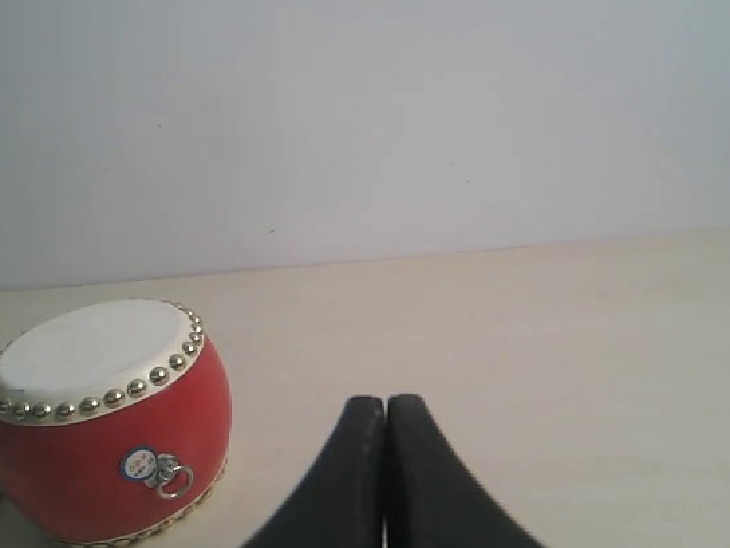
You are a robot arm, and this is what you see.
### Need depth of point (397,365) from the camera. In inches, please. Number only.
20.6

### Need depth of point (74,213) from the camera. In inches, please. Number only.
27.3

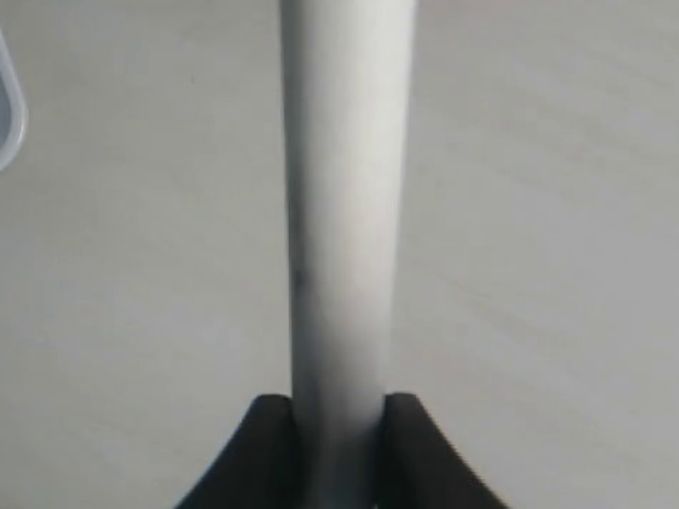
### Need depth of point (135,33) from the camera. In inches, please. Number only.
12.7

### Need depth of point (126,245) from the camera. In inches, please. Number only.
13.1

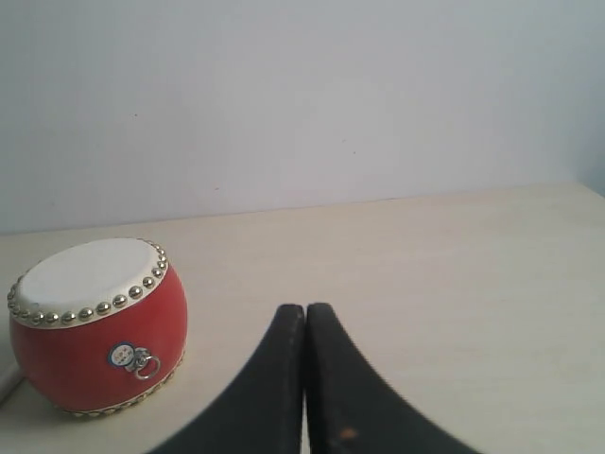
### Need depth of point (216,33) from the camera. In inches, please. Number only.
23.6

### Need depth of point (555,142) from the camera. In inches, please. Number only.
26.8

